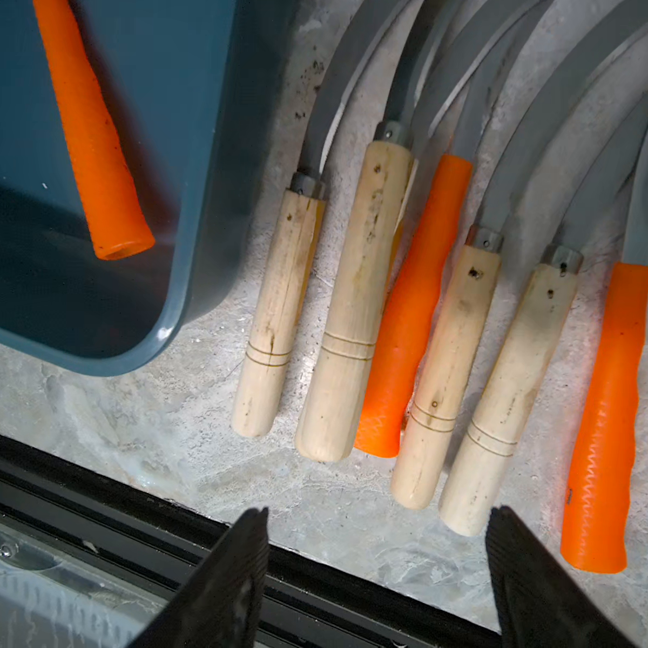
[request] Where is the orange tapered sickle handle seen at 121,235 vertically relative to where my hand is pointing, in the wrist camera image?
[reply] The orange tapered sickle handle seen at 121,235 is 4.1 centimetres up.
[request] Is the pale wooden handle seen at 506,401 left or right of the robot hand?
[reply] Pretty sure it's right.
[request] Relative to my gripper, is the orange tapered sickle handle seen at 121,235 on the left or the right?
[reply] Going by the photo, left.
